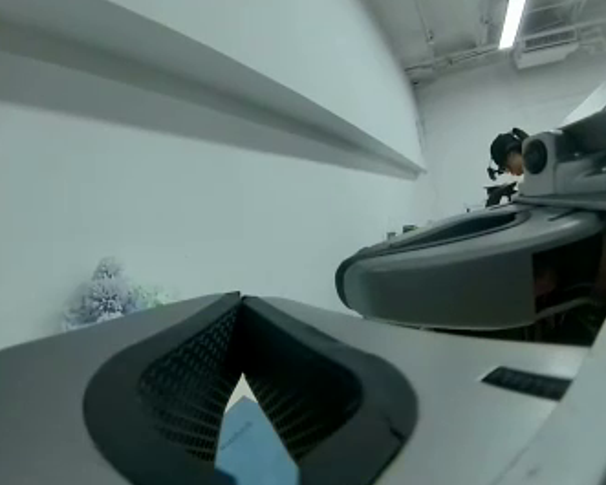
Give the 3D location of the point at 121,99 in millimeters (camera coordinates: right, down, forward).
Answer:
(-349, -261, 408)

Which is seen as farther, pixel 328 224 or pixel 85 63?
pixel 328 224

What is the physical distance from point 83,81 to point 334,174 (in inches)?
43.93

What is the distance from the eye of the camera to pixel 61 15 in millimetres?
221

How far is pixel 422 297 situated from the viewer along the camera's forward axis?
10.6 centimetres

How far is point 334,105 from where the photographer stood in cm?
94.6

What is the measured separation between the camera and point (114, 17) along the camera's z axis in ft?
0.865

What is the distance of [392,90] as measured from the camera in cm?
226.2

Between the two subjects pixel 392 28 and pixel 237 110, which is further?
pixel 392 28

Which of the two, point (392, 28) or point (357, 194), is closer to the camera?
point (357, 194)

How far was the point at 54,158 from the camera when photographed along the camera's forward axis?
0.323 metres

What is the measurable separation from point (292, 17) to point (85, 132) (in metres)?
0.738

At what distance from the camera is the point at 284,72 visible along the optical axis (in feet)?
2.118

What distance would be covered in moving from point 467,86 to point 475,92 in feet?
0.497

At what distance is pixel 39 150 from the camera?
0.300 m

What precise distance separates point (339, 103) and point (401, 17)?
8.444 feet

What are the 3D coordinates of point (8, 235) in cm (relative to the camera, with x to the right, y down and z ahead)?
(-42.8, 2.6, 28.2)
